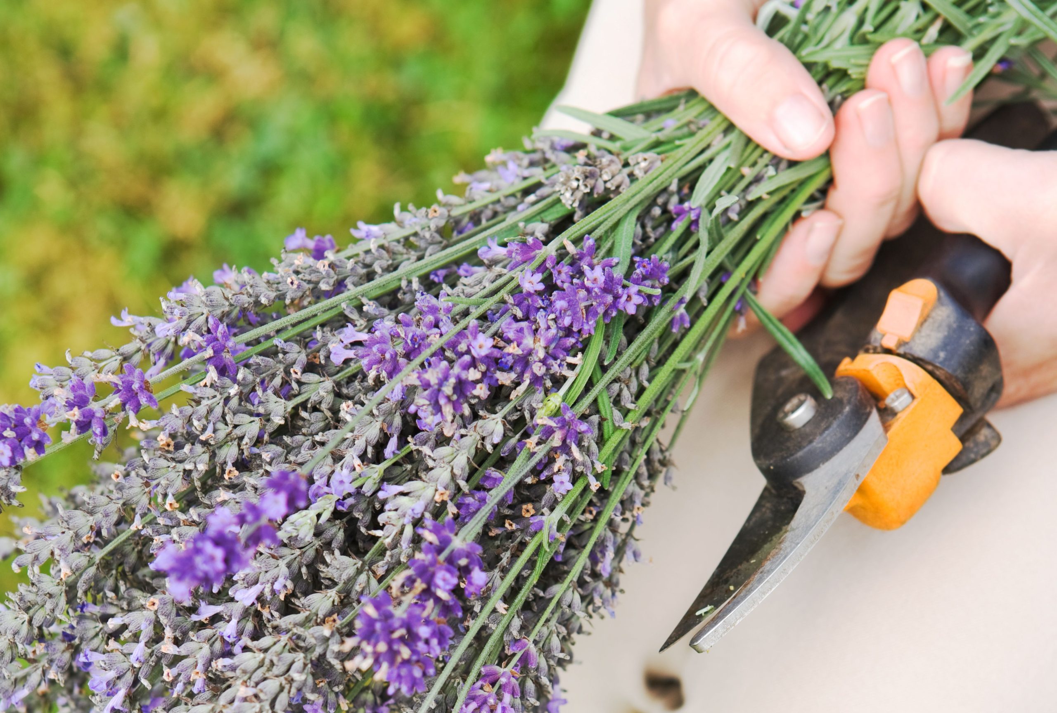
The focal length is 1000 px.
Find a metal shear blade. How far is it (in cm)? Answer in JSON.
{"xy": [779, 539], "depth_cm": 21.0}
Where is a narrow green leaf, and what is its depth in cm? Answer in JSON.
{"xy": [791, 345], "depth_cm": 22.7}
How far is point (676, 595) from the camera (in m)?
0.254
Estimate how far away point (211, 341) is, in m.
0.191
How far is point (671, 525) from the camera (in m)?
0.264
